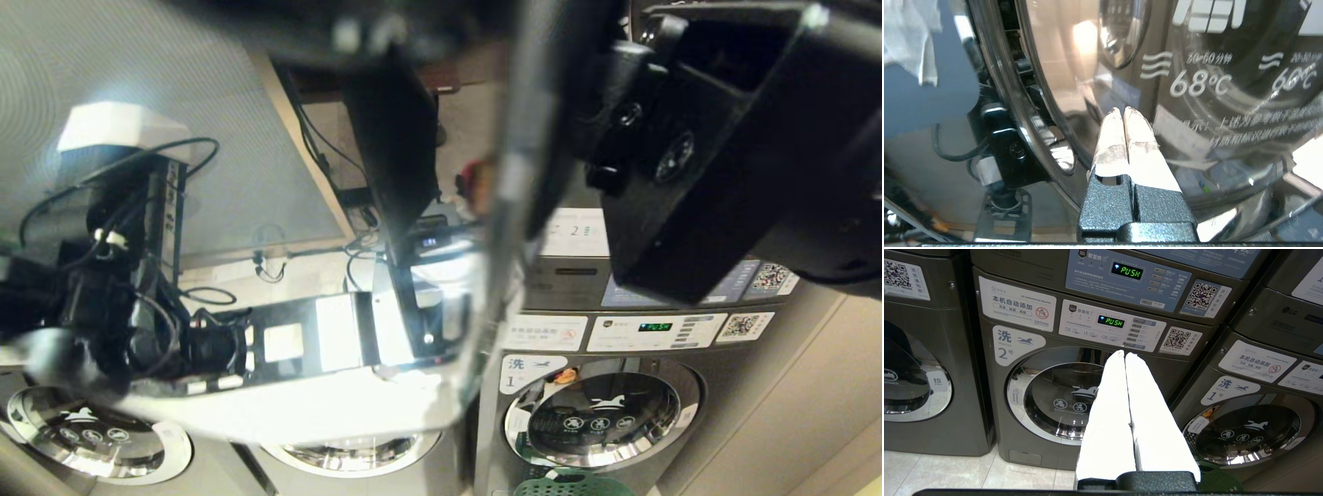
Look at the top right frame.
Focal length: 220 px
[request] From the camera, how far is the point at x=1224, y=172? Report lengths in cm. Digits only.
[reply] 53.8
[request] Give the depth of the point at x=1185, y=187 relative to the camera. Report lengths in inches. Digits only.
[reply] 26.3
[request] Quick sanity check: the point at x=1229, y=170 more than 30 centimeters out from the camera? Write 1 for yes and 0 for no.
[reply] 1
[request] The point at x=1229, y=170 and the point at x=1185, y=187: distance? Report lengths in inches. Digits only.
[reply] 6.9
